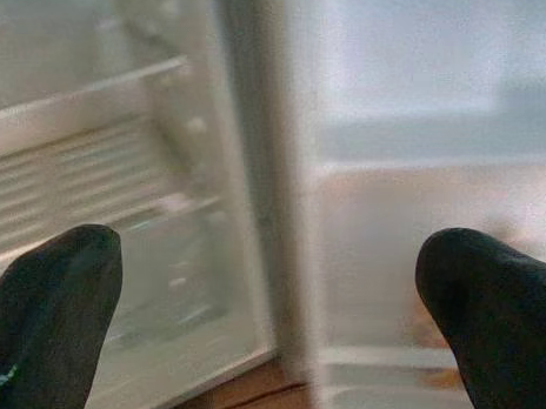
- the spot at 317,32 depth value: 36.7 cm
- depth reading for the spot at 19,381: 5.8 cm
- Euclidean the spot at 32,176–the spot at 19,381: 66.3 cm
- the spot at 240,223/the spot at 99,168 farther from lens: the spot at 99,168
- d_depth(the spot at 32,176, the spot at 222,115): 22.6 cm
